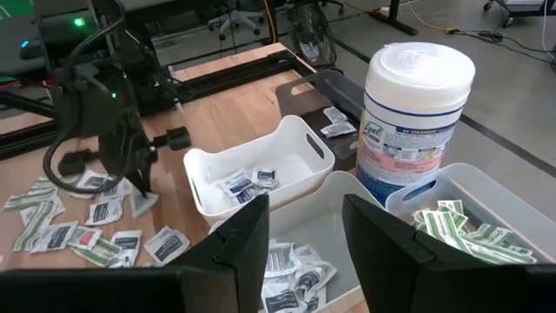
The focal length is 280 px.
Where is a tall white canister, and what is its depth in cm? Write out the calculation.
Position in the image: (421, 72)
Endpoints: (365, 110), (451, 135)
Apparent span = sqrt((451 - 365)^2 + (135 - 110)^2) = 90 px
Physical span ≈ 9.6 cm
Distance = focal length * physical span / apparent span = 280 * 9.6 / 90 = 29.9 cm
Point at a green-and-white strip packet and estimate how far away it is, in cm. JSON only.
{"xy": [105, 250], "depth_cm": 40.0}
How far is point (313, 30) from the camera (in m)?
2.108
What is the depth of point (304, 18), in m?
2.161
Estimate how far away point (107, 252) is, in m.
0.397
